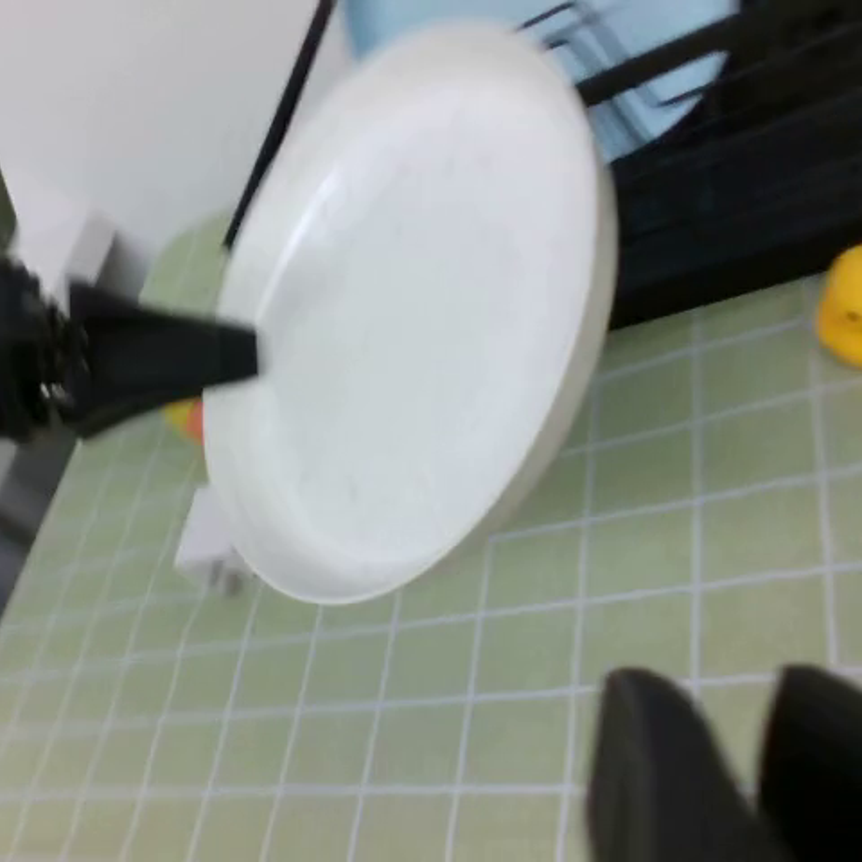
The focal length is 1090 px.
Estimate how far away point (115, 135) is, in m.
0.909
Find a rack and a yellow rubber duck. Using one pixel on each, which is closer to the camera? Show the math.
Rack: pixel (740, 202), depth ≈ 48.3 cm
Yellow rubber duck: pixel (839, 309), depth ≈ 41.6 cm
Comparison: 41.6 < 48.3
Closer to the camera: yellow rubber duck
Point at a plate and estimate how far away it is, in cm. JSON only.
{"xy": [421, 270], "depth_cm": 41.0}
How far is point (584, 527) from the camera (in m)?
0.479
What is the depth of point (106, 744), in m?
0.609
